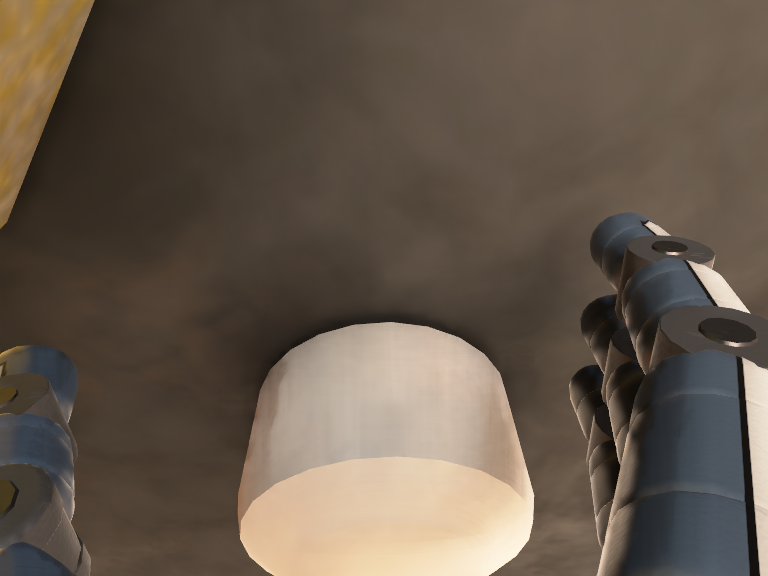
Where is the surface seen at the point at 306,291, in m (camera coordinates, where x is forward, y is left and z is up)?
(0.178, 0.027, -0.001)

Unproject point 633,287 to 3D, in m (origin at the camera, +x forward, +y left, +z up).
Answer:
(0.097, -0.048, 0.000)

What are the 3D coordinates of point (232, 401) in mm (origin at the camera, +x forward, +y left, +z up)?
(214, 64, -48)

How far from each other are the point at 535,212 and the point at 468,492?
0.289ft

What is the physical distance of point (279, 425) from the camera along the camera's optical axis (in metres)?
0.162

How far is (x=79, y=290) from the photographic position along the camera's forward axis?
0.175 meters

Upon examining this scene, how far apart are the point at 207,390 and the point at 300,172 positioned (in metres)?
0.109

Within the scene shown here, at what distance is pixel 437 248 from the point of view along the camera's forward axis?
0.168 meters

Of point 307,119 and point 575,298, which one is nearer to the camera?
point 307,119

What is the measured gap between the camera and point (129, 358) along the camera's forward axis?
196 millimetres

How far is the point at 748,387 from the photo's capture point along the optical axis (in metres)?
0.061

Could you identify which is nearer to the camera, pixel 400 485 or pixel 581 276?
pixel 400 485

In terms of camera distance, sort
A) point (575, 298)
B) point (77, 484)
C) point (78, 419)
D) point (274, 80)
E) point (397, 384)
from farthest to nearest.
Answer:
point (77, 484)
point (78, 419)
point (575, 298)
point (397, 384)
point (274, 80)

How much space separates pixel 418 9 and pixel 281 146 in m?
0.051

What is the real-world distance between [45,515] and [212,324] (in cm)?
11.1

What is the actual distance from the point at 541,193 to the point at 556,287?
0.040 m

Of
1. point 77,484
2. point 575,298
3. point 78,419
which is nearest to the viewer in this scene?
point 575,298

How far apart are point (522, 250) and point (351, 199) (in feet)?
0.197

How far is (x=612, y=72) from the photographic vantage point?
0.440 ft

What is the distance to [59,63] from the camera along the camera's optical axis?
0.114 metres

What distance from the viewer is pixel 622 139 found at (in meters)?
0.146

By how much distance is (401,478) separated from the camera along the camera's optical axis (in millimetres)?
142
